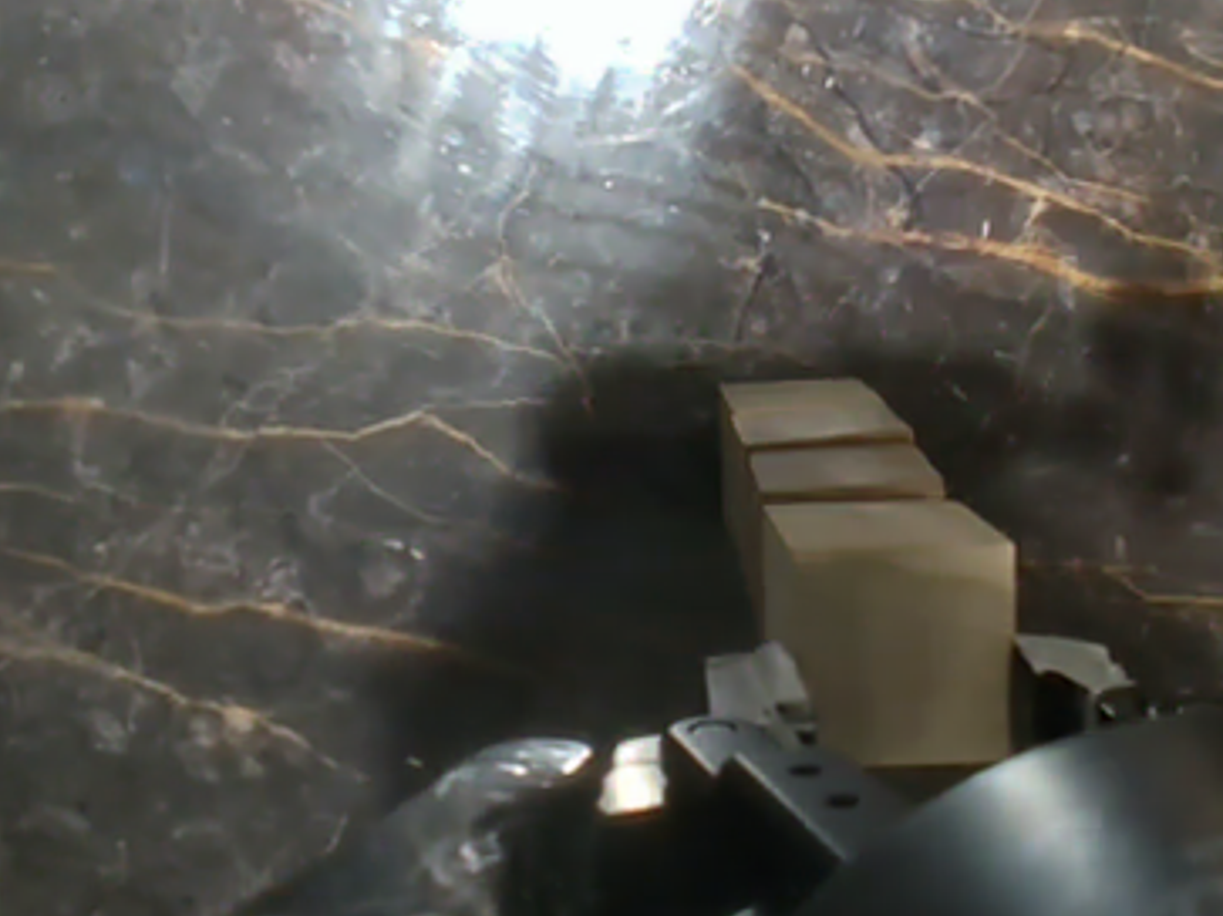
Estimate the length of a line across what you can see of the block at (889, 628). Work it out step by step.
Physical size ≈ 3.5 cm
Edge pixels: (889, 503), (889, 766)
Size in pixels = 766 − 503 = 263 px
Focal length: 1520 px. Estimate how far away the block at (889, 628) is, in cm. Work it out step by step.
Depth = focal length × physical size / size in pixels = 1520 × 3.5 / 263 = 20.2 cm
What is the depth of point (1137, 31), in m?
0.31
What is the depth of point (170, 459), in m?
0.32
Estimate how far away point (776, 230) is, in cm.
31.6
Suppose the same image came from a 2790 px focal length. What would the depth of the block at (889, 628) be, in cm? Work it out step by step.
Depth = focal length × physical size / size in pixels = 2790 × 3.5 / 263 = 37.1 cm
